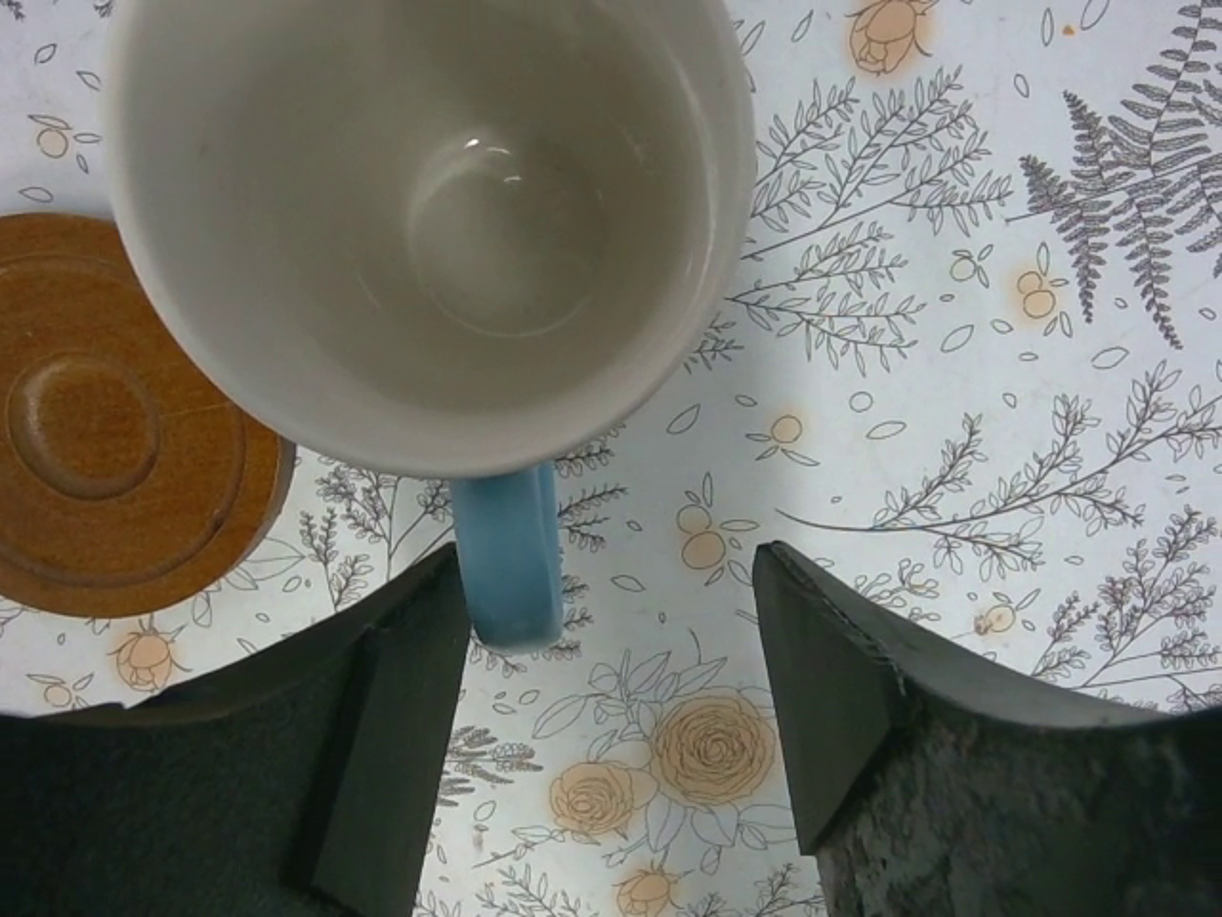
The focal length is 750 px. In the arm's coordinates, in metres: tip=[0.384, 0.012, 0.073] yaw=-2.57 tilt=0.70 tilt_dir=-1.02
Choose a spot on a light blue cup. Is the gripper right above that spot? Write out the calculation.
Light blue cup: pixel (440, 230)
Where the gripper would land: (613, 492)
Gap right in the image ≈ -0.044 m
Gap up in the image ≈ 0.071 m
Image right, in the arm's axes = (cos(yaw), sin(yaw)) = (cos(-2.57), sin(-2.57)) = (-0.841, -0.541)
Image up, in the arm's axes = (-sin(yaw), cos(yaw)) = (0.541, -0.841)
Move = gap right × image right + gap up × image up = -0.044 × (-0.841, -0.541) + 0.071 × (0.541, -0.841) = (0.075, -0.036) m
Goal = tip + move = (0.384, 0.012) + (0.075, -0.036) = (0.459, -0.024) m
Length of the move = √(0.075² + (-0.036)²) = 0.083 m
Lined up (within 0.02 m)? 0.083 ≥ 0.02, so no
